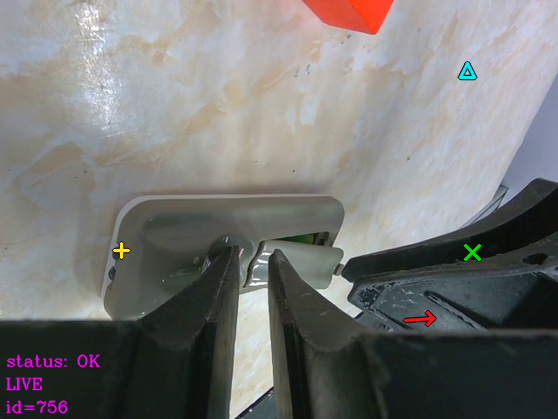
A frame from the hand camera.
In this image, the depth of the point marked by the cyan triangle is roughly 11.9 inches.
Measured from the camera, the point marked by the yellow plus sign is 4.9 inches away.
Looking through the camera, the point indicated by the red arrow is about 7.2 inches away.
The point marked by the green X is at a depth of 8.2 inches.
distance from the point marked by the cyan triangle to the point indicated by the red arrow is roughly 8.3 inches
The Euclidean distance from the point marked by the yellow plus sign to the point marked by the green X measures 7.0 inches.
